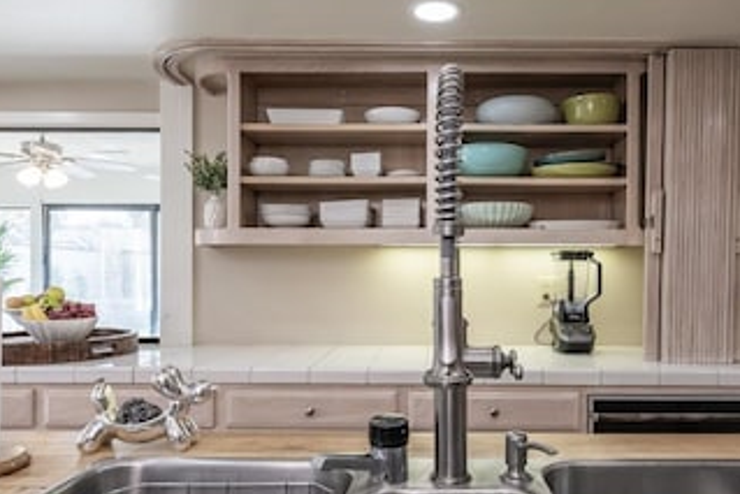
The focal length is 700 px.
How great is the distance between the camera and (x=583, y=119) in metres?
2.70

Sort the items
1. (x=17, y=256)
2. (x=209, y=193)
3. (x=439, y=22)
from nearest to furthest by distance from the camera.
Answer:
(x=439, y=22)
(x=209, y=193)
(x=17, y=256)

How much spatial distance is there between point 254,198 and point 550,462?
2030mm

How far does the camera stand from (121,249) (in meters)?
7.88

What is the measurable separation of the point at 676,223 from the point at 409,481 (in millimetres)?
1897

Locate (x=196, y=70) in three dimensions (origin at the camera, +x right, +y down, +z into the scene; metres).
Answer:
(-0.70, -0.71, 2.96)

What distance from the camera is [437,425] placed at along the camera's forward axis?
1.04 m

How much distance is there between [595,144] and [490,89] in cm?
50

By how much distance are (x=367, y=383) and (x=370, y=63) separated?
124 centimetres

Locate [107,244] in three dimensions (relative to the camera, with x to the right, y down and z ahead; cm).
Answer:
(-284, -1, 787)

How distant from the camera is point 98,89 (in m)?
3.48

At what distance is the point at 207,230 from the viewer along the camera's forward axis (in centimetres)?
283

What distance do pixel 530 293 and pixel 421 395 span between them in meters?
0.88

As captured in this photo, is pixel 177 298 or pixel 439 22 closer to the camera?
pixel 439 22

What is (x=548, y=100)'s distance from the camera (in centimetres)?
291

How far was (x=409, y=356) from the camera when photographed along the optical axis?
2.71m

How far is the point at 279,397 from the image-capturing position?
94.9 inches

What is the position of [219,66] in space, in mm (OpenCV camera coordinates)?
(-582, -704, 2837)

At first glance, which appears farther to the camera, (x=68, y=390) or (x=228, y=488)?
(x=68, y=390)

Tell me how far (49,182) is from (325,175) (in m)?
2.74

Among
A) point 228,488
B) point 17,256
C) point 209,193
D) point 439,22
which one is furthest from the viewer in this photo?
point 17,256

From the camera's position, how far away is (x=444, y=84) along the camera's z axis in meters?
1.02

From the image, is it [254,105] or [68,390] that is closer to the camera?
[68,390]
